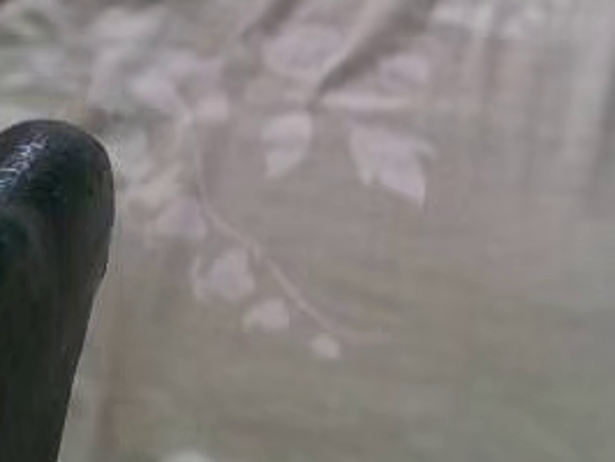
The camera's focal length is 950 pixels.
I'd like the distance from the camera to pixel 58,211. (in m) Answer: About 0.087 meters from the camera.
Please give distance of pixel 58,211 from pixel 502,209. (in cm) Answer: Around 28.1 centimeters.
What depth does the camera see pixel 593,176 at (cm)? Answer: Approximately 35.9 centimeters.
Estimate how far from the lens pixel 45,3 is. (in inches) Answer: It's about 16.5 inches away.
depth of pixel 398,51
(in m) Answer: About 0.401 meters.
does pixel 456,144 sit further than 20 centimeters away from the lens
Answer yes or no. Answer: Yes.
